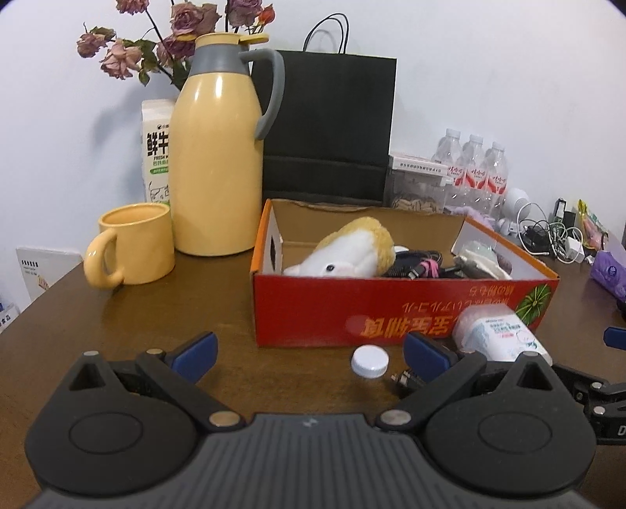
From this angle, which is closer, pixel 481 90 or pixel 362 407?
pixel 362 407

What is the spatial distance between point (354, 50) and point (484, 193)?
0.42m

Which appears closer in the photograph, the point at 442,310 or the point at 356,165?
the point at 442,310

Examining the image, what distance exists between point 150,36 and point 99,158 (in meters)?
0.34

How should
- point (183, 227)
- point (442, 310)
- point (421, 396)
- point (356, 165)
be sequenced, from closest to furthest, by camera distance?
point (421, 396) → point (442, 310) → point (183, 227) → point (356, 165)

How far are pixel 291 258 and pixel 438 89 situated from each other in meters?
0.49

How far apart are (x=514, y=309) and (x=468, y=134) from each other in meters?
0.48

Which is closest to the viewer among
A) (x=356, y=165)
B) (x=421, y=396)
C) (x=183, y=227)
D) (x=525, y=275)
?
(x=421, y=396)

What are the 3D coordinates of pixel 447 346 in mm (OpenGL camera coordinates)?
(127, -79, -243)

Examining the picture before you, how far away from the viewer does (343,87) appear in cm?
43.6

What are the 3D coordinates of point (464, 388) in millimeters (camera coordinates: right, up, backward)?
(46, -38, -73)

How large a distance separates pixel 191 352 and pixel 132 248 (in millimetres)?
236

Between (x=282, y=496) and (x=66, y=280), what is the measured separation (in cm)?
41.2

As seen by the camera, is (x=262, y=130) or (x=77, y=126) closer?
(x=262, y=130)

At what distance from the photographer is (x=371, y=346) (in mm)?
233

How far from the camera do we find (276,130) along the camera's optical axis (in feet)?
1.55

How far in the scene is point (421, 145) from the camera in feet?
1.89

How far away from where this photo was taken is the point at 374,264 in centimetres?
26.0

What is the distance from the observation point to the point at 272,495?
0.04 meters

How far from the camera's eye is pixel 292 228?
0.43m

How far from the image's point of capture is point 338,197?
0.51 meters

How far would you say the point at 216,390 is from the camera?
0.19 metres

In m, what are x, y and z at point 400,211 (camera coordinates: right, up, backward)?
(0.136, 0.077, -0.428)
